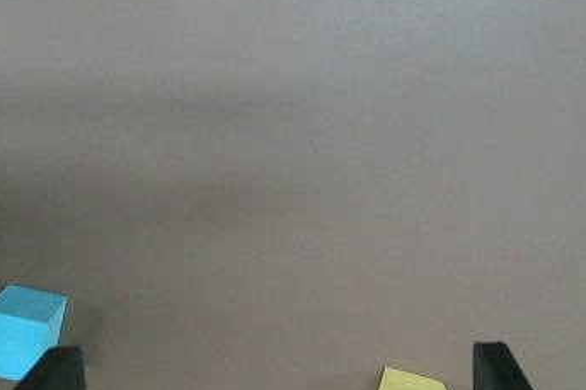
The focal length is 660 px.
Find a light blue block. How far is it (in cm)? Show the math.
Pixel: (22, 317)
Opposite edges: (9, 379), (28, 287)
Size in the image = √((28 - 9)² + (379 - 287)²) = 94 px
True size ≈ 8.3 cm
Distance from the camera = focal length · true size / size in the image = 660 · 8.3 / 94 = 58.3 cm
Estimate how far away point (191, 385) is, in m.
0.671
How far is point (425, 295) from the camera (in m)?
0.669
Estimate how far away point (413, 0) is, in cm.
62.8
